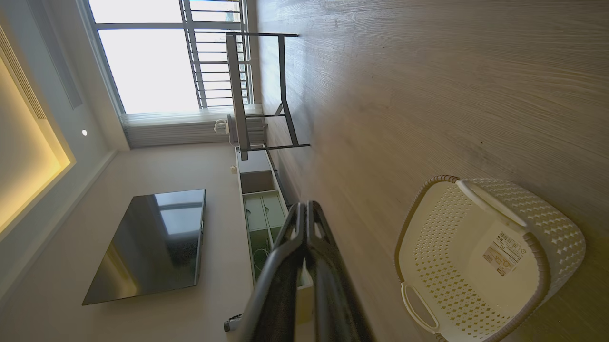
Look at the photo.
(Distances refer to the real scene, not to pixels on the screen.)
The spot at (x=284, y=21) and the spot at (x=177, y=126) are 2.48 m apart.
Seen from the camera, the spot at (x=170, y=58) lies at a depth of 3.40 m.
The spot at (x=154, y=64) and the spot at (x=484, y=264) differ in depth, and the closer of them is the spot at (x=484, y=264).
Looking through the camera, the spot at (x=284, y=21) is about 2.03 m away.
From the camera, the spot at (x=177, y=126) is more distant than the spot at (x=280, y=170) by 0.84 m.
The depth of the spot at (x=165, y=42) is 3.28 m.
